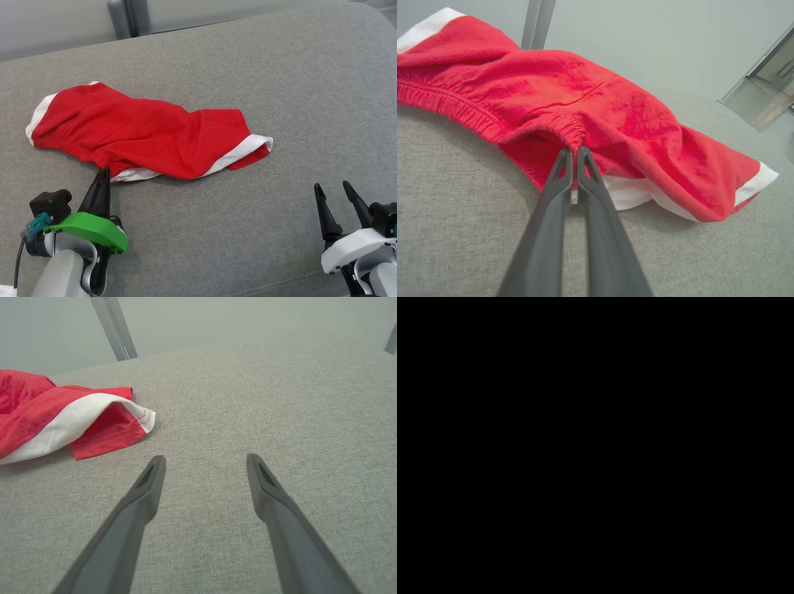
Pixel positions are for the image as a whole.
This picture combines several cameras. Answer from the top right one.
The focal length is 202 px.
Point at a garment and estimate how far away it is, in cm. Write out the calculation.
Position in the image: (568, 94)
Edges: (404, 34), (728, 216)
Apparent size = sqrt((728 - 404)^2 + (216 - 34)^2) = 372 px
Real size: about 29.4 cm
Depth = focal length * real size / apparent size = 202 * 29.4 / 372 = 16.0 cm
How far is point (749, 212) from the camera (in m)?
0.219
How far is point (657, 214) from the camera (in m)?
0.168
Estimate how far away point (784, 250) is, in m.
0.201
